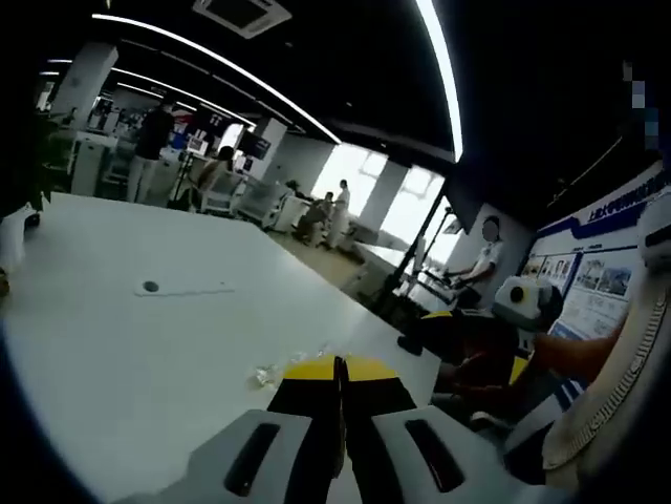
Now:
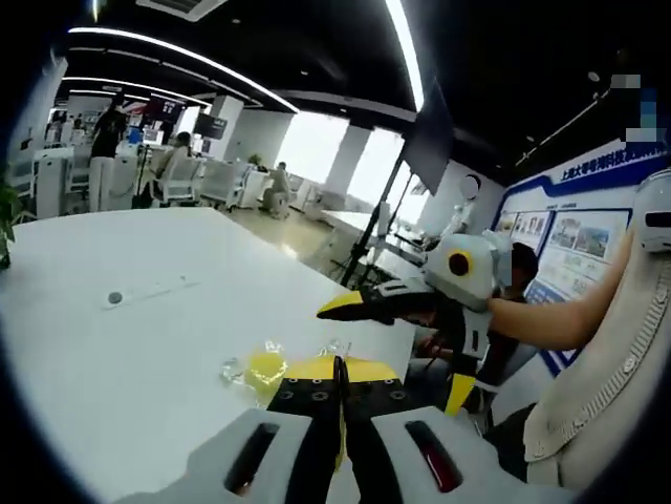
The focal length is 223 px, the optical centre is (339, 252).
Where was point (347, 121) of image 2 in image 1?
[386, 157]
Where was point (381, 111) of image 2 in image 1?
[421, 150]
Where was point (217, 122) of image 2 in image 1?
[261, 142]
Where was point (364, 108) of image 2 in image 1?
[404, 145]
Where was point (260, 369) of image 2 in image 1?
hidden
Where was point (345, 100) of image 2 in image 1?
[387, 135]
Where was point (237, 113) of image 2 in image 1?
[280, 137]
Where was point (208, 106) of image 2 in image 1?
[252, 126]
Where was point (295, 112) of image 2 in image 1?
[336, 143]
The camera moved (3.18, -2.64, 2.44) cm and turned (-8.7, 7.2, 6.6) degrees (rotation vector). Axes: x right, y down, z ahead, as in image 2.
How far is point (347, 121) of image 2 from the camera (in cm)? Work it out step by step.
Match in image 1: (386, 157)
Lens distortion: too large to triangulate
Estimated depth ≈ 467.6 cm
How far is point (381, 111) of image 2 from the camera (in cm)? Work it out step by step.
Match in image 1: (421, 150)
Lens distortion: too large to triangulate
Estimated depth ≈ 352.6 cm
